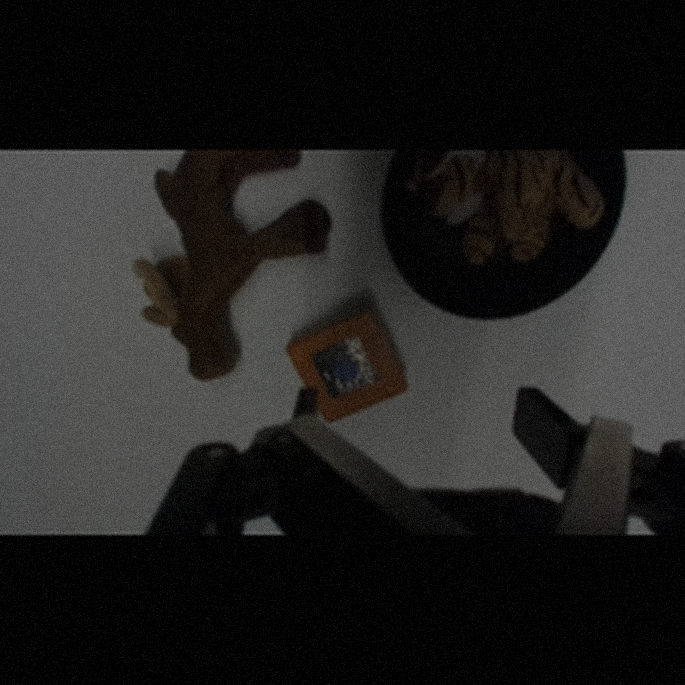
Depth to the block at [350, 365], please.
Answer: About 356 mm
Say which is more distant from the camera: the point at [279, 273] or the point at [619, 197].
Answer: The point at [279, 273]
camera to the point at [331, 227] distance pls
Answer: About 352 mm
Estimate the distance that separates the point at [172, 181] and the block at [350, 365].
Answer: About 226 mm
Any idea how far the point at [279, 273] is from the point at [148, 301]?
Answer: About 142 mm
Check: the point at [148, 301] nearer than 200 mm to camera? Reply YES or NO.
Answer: NO
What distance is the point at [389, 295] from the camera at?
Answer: About 369 mm
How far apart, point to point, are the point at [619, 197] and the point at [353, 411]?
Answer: About 285 mm
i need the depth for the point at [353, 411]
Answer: About 371 mm
